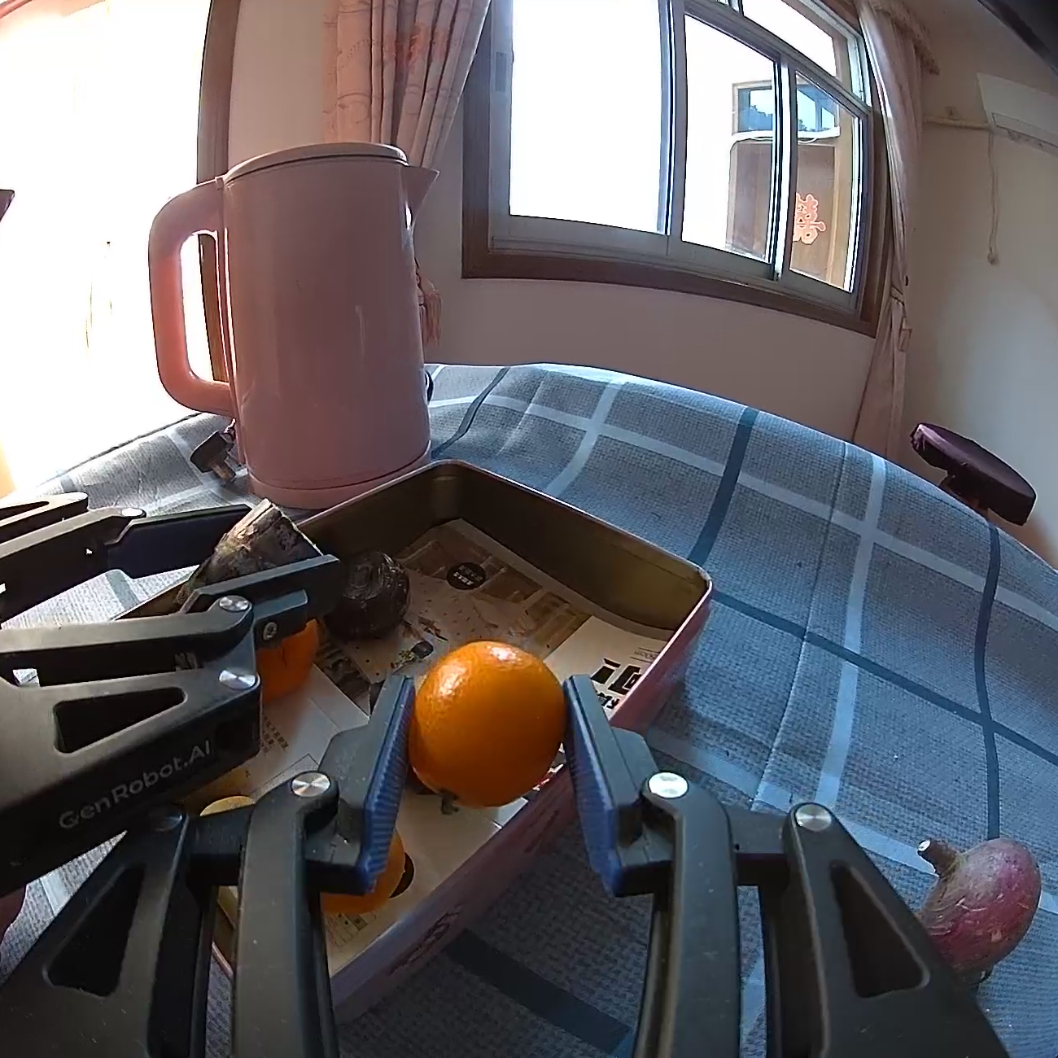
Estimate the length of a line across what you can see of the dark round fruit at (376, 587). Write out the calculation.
Physical size ≈ 3.9 cm
Edge pixels: (356, 640), (389, 555)
Size in pixels = √((389 - 356)² + (640 - 555)²) = 91 px
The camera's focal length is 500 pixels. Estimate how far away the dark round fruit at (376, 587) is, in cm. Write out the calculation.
Distance = focal length × physical size / size in pixels = 500 × 3.9 / 91 = 21.4 cm
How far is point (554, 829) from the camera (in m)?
0.13
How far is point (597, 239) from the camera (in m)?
1.06
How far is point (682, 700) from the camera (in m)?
0.19
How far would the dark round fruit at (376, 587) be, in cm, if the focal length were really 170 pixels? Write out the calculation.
Distance = focal length × physical size / size in pixels = 170 × 3.9 / 91 = 7.3 cm
